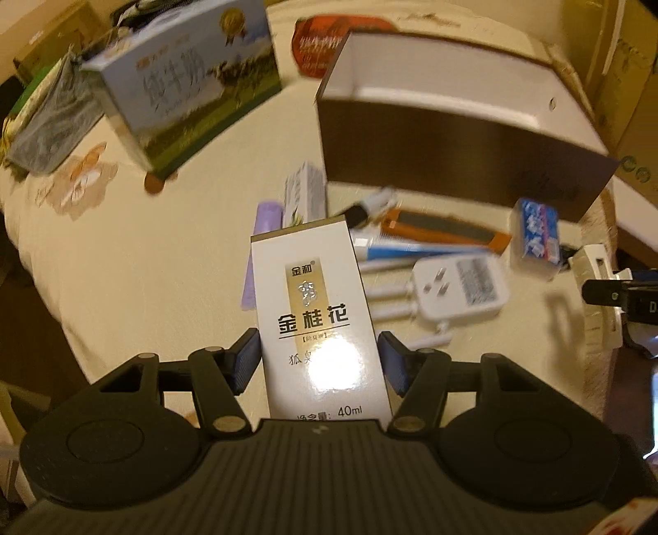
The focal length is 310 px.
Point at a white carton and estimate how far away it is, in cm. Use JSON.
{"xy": [320, 357], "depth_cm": 13.5}
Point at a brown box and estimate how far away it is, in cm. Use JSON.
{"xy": [430, 114], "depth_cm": 24.5}
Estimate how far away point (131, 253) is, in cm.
34.8
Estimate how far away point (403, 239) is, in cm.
31.1
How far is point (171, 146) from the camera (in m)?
0.384
